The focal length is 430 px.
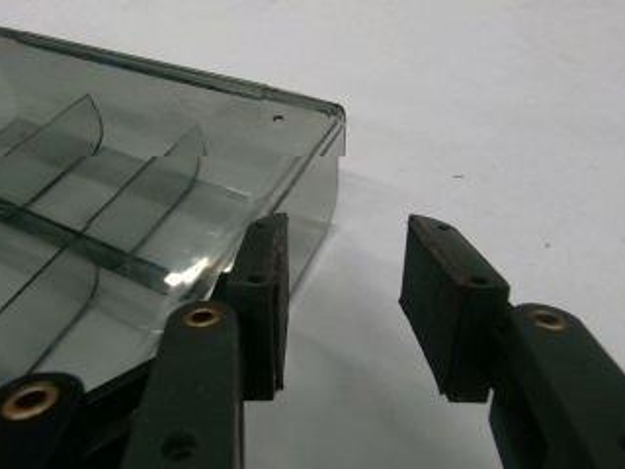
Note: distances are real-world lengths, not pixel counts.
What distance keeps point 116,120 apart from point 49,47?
0.037m

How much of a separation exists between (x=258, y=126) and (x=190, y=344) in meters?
0.113

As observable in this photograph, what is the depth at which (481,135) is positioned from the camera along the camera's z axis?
18.9 cm

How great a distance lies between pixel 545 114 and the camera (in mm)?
196

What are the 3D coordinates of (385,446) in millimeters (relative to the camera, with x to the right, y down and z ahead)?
(19, 56, 111)

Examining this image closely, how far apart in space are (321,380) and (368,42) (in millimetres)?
200

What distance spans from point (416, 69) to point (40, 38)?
178 millimetres

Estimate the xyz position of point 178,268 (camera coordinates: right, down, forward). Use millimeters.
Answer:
(-48, 12, 151)

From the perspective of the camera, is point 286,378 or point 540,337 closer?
point 540,337

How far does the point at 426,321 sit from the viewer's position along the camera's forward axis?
0.088 metres

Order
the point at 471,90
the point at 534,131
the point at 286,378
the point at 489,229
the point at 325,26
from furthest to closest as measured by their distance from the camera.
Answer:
the point at 325,26 → the point at 471,90 → the point at 534,131 → the point at 489,229 → the point at 286,378

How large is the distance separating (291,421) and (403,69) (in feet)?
0.610

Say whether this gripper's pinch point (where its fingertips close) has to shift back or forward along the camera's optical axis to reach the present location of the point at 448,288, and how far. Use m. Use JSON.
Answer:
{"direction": "back", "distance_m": 0.035}

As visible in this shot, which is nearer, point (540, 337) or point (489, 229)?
point (540, 337)

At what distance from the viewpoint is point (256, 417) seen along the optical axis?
11.8 cm

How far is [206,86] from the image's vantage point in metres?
0.156

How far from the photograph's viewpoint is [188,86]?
0.525 ft

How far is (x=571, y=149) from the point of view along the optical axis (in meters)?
0.180

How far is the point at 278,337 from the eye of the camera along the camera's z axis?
0.078 metres

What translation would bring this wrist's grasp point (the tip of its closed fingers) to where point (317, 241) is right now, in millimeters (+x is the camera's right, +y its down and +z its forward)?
(-7, -4, 39)

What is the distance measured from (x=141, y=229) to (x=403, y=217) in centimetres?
10.0

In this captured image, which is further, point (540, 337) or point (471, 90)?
point (471, 90)

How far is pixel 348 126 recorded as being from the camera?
19.9 centimetres

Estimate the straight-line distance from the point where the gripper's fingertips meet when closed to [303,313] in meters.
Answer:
0.034

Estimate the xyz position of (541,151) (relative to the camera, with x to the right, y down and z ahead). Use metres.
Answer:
(0.098, -0.035, 0.180)

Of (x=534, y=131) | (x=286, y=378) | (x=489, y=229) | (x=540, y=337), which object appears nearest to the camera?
(x=540, y=337)

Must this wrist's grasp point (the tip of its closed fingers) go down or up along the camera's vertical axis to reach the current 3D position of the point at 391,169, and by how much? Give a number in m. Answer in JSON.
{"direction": "up", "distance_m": 0.034}
